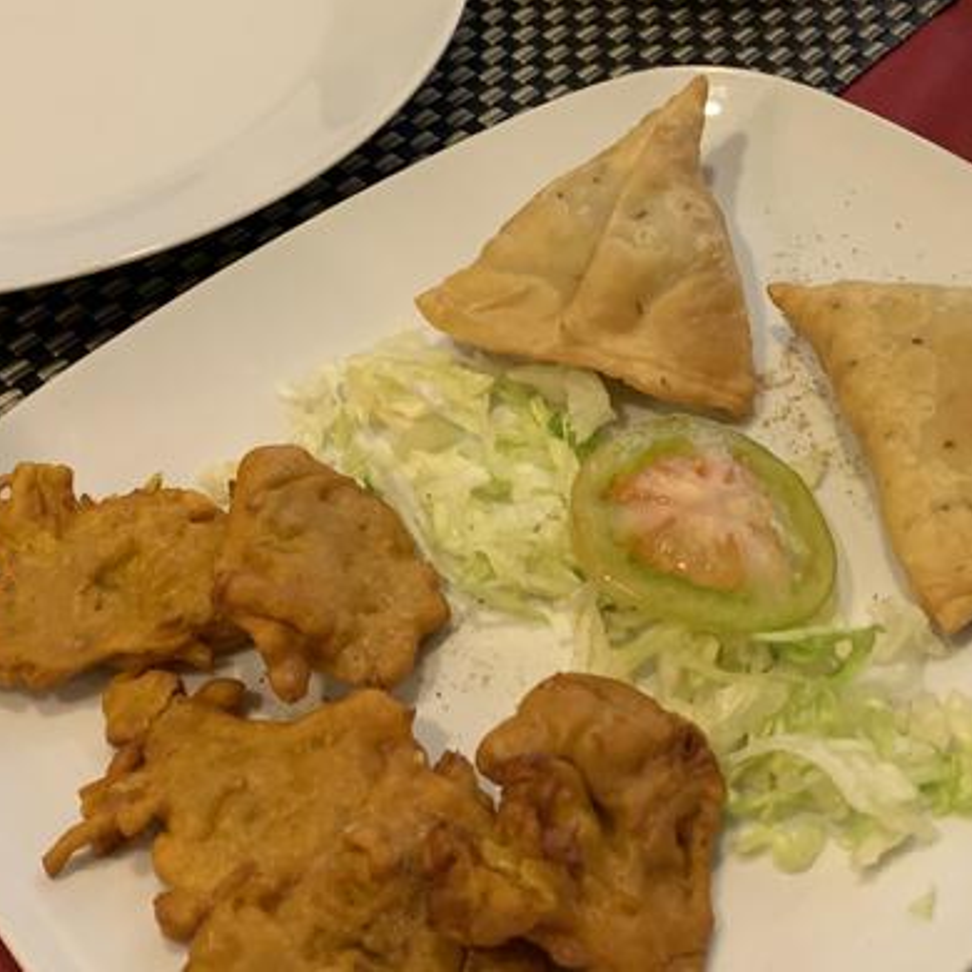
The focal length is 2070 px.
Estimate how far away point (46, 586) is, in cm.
49.6
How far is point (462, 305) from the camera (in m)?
0.566
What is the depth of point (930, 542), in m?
0.511
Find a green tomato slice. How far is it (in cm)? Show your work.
Location: (701, 529)
Endpoints: (576, 477), (833, 584)
Apparent size = √((833 − 576)² + (584 − 477)²) = 278 px
True size ≈ 7.0 cm
Distance from the camera = focal length × true size ÷ apparent size = 2070 × 7.0 ÷ 278 = 52.1 cm
